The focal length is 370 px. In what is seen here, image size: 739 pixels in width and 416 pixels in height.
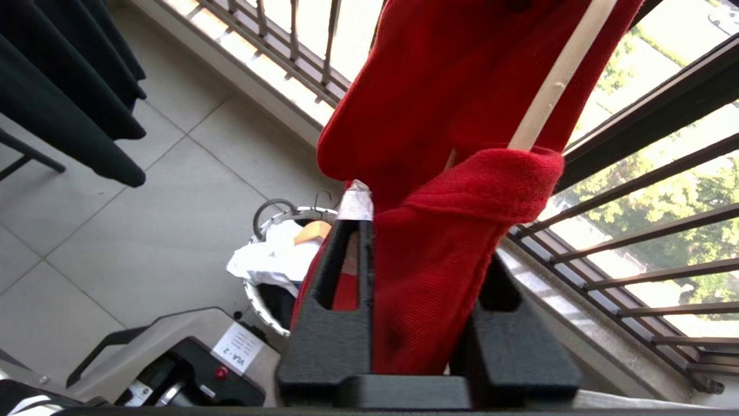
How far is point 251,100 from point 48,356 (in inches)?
41.19

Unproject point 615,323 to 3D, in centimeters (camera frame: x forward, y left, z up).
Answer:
(113.9, -75.1, -35.5)

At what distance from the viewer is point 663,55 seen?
23.24 inches

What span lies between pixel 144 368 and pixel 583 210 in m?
1.16

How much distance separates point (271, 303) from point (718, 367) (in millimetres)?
1298

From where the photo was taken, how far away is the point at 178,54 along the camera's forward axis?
4.901 feet

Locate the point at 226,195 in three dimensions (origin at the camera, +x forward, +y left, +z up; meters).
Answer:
(1.352, 0.520, 0.044)

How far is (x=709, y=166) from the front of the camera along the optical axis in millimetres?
672

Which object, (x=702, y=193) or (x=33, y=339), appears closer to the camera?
(x=702, y=193)

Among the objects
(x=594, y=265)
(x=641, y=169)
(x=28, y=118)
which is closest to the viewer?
(x=28, y=118)

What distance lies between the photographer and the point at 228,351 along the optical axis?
976 mm

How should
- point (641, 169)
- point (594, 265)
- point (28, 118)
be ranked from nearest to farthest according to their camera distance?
point (28, 118) → point (641, 169) → point (594, 265)

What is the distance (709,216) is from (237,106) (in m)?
1.46

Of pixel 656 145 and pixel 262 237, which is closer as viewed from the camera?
pixel 656 145

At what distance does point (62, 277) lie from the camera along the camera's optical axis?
3.879ft

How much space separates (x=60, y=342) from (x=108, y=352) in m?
0.30

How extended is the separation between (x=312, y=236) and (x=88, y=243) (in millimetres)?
805

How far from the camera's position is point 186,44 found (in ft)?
4.64

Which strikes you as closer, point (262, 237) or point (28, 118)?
point (28, 118)

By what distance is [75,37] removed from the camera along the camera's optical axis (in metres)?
0.71

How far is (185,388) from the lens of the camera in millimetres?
963

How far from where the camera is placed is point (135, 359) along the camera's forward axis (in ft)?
3.04

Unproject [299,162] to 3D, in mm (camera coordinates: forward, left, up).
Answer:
(1437, 271, 172)
